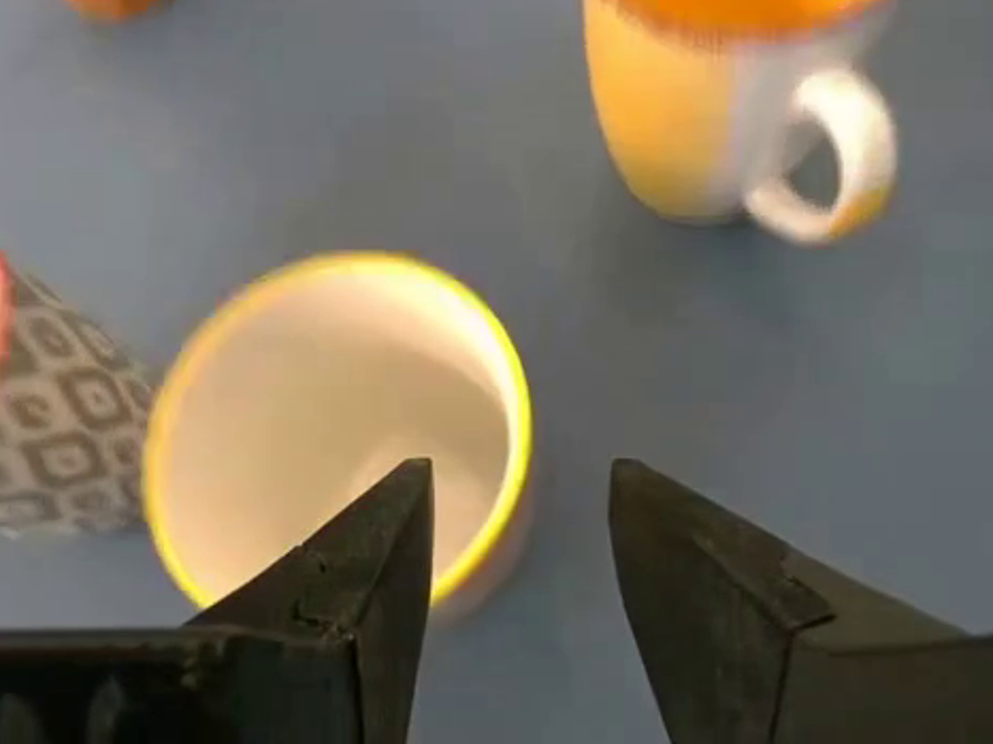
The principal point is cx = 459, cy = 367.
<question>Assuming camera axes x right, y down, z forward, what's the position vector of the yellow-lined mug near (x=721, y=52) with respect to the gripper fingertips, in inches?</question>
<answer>[2.1, -3.8, 2.3]</answer>
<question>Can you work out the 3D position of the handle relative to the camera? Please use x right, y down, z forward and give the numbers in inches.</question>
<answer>[3.8, -2.7, 6.9]</answer>
